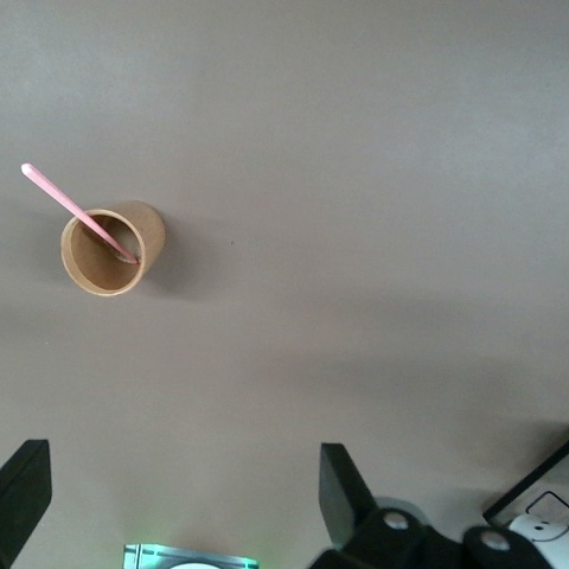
Lining the jaws up with the chopstick near x=77, y=213 requires a translation of 11.1cm to the left and 9.5cm up.
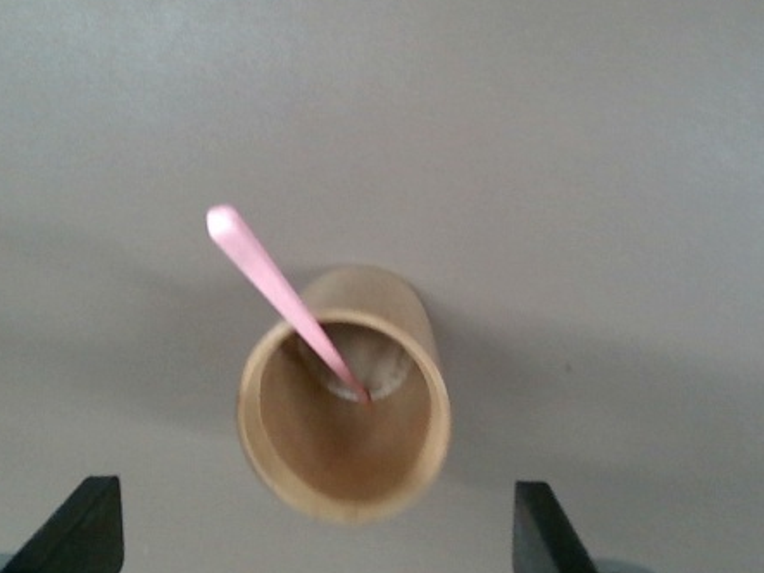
Lining the jaws up with the chopstick near x=283, y=301 requires a translation of 1.5cm to the left and 4.0cm up.
